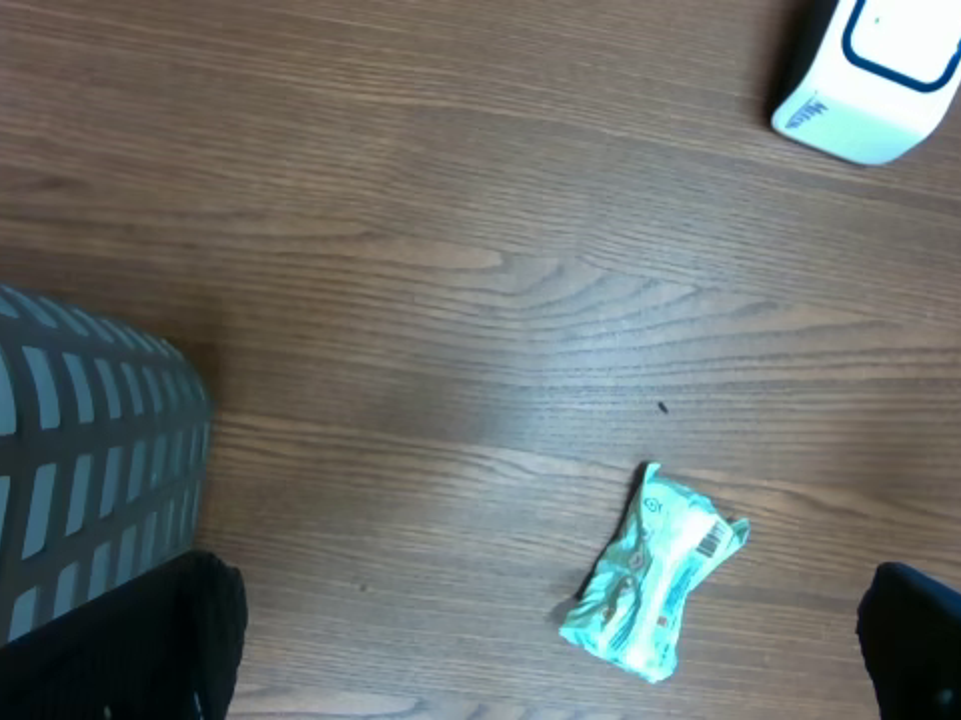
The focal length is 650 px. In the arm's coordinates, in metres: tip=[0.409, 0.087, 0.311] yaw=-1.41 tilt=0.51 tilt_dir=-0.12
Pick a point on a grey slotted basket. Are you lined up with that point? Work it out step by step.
Grey slotted basket: pixel (99, 397)
Where the gripper would land: (469, 430)
Error right in the image ≈ -0.132 m
Error up in the image ≈ 0.024 m
Image right, in the arm's axes = (cos(yaw), sin(yaw)) = (cos(-1.41), sin(-1.41)) = (0.160, -0.987)
Image up, in the arm's axes = (-sin(yaw), cos(yaw)) = (0.987, 0.160)
Move = error right · image right + error up · image up = -0.132 · (0.160, -0.987) + 0.024 · (0.987, 0.160) = (0.003, 0.134) m
Target = tip + move = (0.409, 0.087) + (0.003, 0.134) = (0.412, 0.221) m
Length of the move = √(0.003² + 0.134²) = 0.134 m
Lined up (within 0.02 m)? 0.134 ≥ 0.02, so no
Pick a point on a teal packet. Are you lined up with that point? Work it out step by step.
Teal packet: pixel (673, 543)
Where the gripper would land: (469, 430)
Error right in the image ≈ 0.123 m
Error up in the image ≈ -0.068 m
Image right, in the arm's axes = (cos(yaw), sin(yaw)) = (cos(-1.41), sin(-1.41)) = (0.160, -0.987)
Image up, in the arm's axes = (-sin(yaw), cos(yaw)) = (0.987, 0.160)
Move = error right · image right + error up · image up = 0.123 · (0.160, -0.987) + (-0.068) · (0.987, 0.160) = (-0.047, -0.132) m
Target = tip + move = (0.409, 0.087) + (-0.047, -0.132) = (0.362, -0.045) m
Length of the move = √((-0.047)² + (-0.132)²) = 0.140 m
Lined up (within 0.02 m)? 0.140 ≥ 0.02, so no
